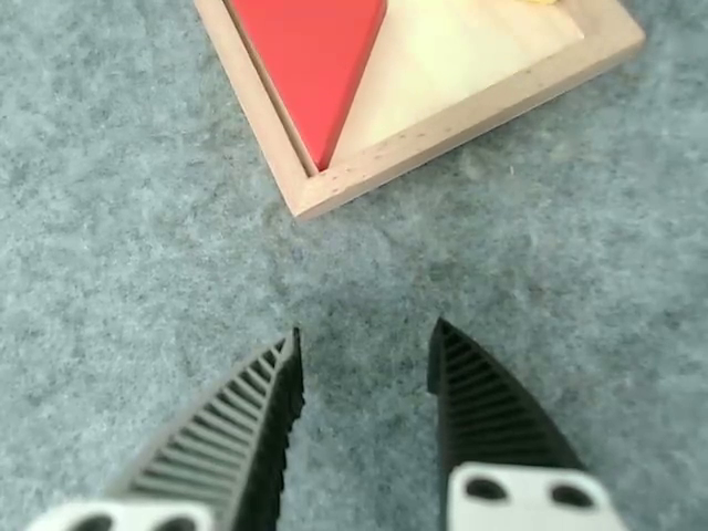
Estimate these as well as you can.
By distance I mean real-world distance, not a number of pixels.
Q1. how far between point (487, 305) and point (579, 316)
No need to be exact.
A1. approx 1 inch

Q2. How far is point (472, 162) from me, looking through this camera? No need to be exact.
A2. Approximately 6 inches.

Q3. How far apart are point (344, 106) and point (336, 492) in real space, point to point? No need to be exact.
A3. About 4 inches.

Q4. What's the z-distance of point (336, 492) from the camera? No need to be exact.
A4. It's about 5 inches away.

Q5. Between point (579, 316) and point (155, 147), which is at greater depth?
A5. Point (155, 147), I'd say.

